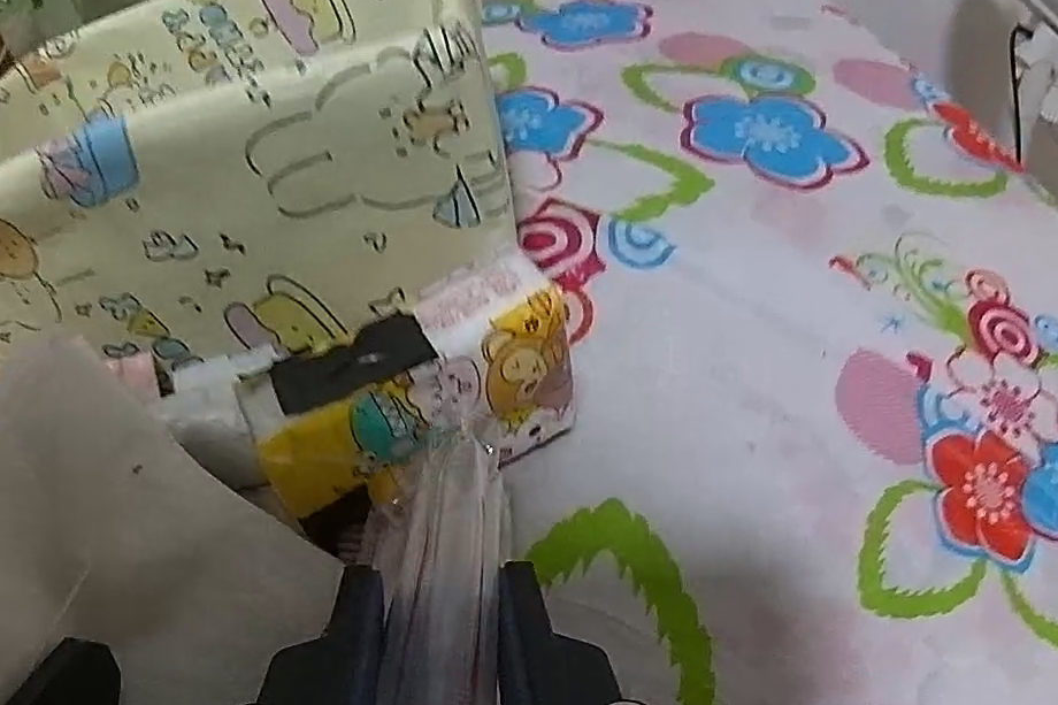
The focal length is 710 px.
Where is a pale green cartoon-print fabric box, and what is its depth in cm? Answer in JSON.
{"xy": [253, 158], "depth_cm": 15.4}
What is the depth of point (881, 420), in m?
0.164
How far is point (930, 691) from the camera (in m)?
0.117
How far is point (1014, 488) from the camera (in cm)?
14.0
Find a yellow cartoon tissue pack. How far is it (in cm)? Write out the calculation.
Position in the image: (489, 334)
Endpoints: (265, 475), (567, 326)
Size in pixels = √((567 − 265)² + (475 − 326)²) = 337 px
Real size ≈ 7.1 cm
Depth = focal length × real size / size in pixels = 710 × 7.1 / 337 = 15.0 cm
